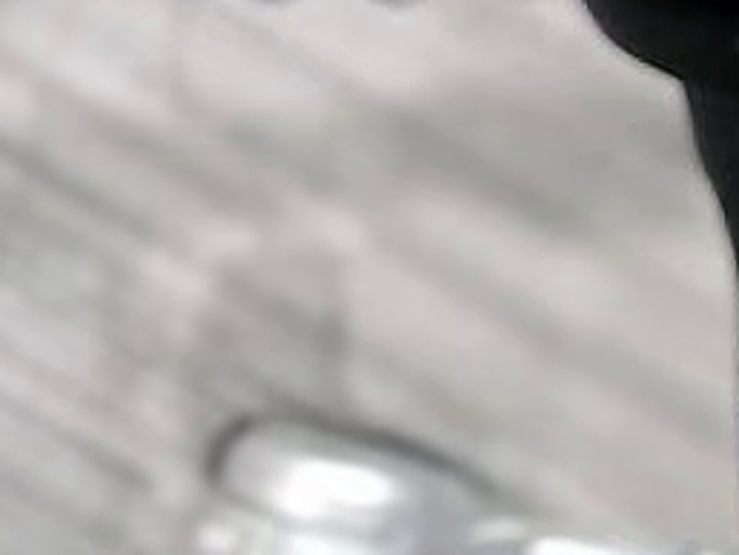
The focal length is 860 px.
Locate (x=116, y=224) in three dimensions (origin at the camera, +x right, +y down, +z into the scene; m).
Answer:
(-0.169, -0.035, 0.567)

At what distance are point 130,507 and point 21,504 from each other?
0.213ft

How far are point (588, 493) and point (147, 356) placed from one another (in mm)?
313

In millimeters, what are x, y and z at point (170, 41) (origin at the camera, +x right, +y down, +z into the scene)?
(-141, -167, 589)

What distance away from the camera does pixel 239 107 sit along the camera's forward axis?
597 millimetres

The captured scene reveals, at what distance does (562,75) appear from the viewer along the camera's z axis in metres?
0.67

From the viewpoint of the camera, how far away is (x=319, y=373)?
0.59 meters

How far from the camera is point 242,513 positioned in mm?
572

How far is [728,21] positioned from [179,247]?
53.0 centimetres

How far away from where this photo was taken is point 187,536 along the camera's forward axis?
56.2 centimetres

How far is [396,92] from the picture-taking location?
630mm

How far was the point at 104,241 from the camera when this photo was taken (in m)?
0.56

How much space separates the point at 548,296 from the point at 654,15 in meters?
0.58

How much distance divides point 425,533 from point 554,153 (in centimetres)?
28.4

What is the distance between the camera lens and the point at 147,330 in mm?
567

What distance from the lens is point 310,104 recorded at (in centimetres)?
61.1

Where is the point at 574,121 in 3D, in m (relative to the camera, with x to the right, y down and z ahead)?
(0.156, -0.120, 0.666)

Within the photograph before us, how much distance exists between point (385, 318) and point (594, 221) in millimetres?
178
